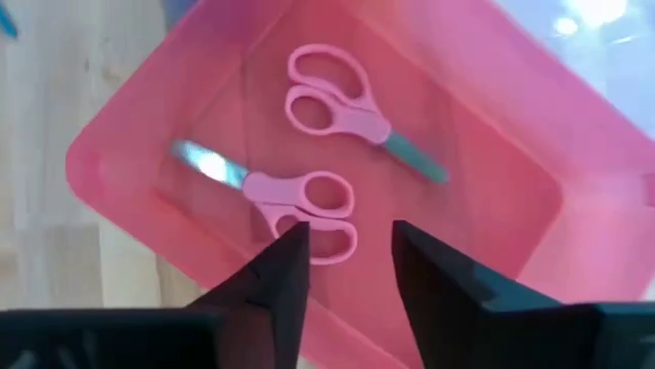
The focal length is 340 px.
After going 10 centimeters forward, am I still short of the pink tray at (x=481, y=134)?
yes
how far is the pink tray at (x=481, y=134) off the gripper line vertically in the hand cam
up by 0.6 centimeters
Estimate how far the pink tray at (x=481, y=134) sits to the left or right of the gripper tips.
right by 9.8 centimeters
